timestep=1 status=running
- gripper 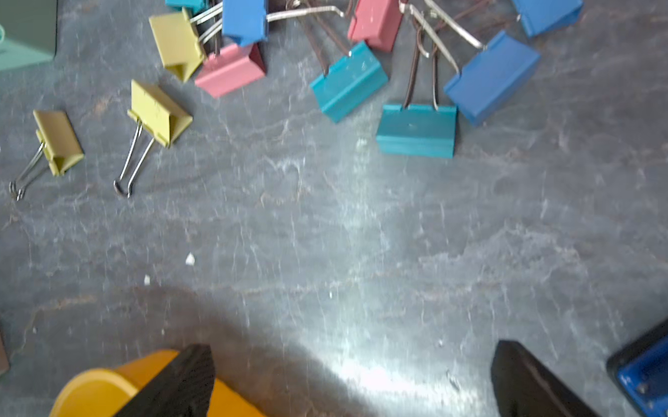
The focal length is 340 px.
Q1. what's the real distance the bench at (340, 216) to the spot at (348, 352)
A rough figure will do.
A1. Around 4 in, point to point.

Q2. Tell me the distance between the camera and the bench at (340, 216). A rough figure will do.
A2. That's 10 in.

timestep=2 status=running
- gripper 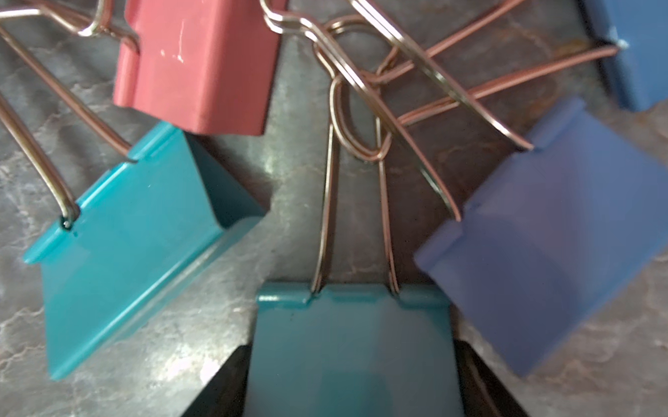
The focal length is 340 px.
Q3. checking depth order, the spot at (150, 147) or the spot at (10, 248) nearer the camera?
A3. The spot at (150, 147), by the look of it.

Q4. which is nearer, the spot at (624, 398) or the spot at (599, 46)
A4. It's the spot at (599, 46).

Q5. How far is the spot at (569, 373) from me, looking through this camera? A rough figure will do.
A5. It's about 4 in away.

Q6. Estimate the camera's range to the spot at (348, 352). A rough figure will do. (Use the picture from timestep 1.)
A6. The depth is 10 in.

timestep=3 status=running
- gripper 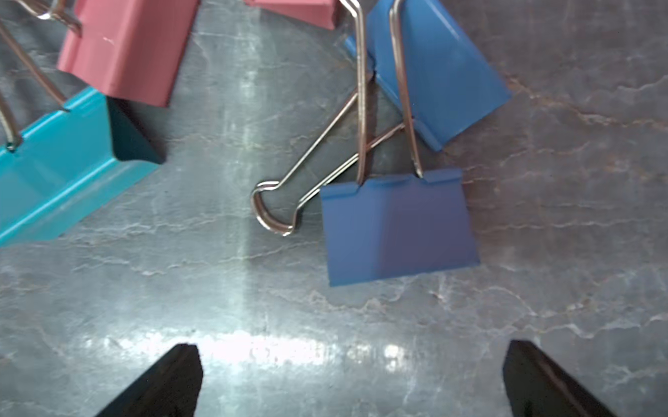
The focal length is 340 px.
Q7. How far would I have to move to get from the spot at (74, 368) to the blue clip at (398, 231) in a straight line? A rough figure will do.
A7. Around 6 in.

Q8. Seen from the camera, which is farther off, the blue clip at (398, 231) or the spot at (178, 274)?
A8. I'd go with the spot at (178, 274).

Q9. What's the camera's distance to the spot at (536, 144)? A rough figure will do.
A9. 5 in.

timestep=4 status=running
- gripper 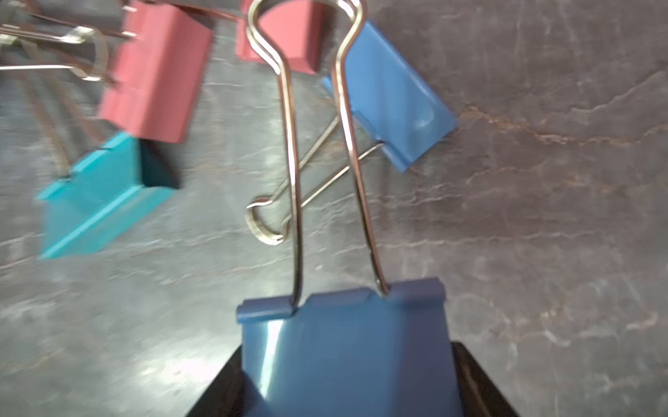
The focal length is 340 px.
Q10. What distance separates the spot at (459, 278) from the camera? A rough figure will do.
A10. It's 6 in away.

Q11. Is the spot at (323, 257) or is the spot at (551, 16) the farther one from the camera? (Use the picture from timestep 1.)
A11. Farther: the spot at (323, 257)

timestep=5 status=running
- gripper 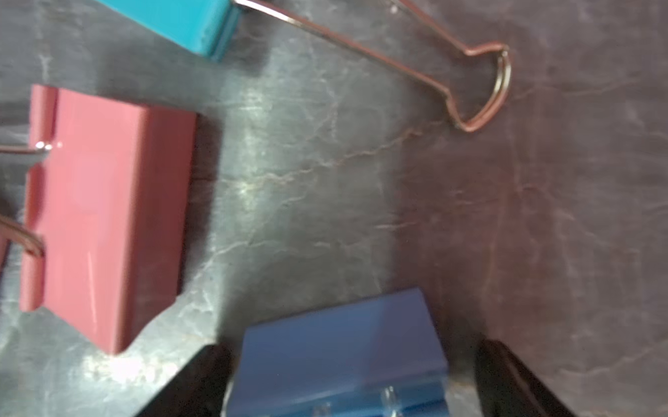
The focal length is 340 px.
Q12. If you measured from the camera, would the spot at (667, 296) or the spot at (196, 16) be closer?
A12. Going with the spot at (196, 16).

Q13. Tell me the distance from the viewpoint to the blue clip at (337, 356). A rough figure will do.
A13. Around 3 in.

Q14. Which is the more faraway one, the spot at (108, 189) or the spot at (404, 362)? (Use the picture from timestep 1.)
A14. The spot at (108, 189) is more distant.

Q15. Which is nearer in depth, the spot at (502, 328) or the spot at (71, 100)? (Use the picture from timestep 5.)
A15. Looks like the spot at (71, 100).

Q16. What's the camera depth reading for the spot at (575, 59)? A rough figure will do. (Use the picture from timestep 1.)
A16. Somewhere near 8 in.

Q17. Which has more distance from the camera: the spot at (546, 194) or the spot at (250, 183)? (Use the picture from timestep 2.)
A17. I think the spot at (250, 183).

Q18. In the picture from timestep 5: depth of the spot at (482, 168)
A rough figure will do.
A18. The depth is 4 in.

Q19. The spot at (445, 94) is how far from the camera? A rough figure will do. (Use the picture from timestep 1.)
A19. The camera is 9 in from the spot at (445, 94).

